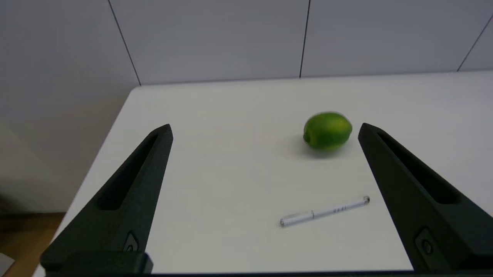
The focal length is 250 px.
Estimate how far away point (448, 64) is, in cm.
61.7
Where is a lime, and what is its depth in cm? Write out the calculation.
Location: (327, 131)
Edges: (304, 130), (351, 130)
Apparent span = 351 - 304 = 47 px
Actual span ≈ 7.9 cm
Depth = focal length * actual span / apparent span = 250 * 7.9 / 47 = 42.0 cm
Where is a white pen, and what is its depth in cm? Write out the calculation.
Location: (295, 218)
Edges: (280, 223), (369, 198)
Apparent span = sqrt((369 - 280)^2 + (223 - 198)^2) = 92 px
Actual span ≈ 14.1 cm
Depth = focal length * actual span / apparent span = 250 * 14.1 / 92 = 38.3 cm
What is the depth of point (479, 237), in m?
0.063
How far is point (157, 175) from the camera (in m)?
0.098
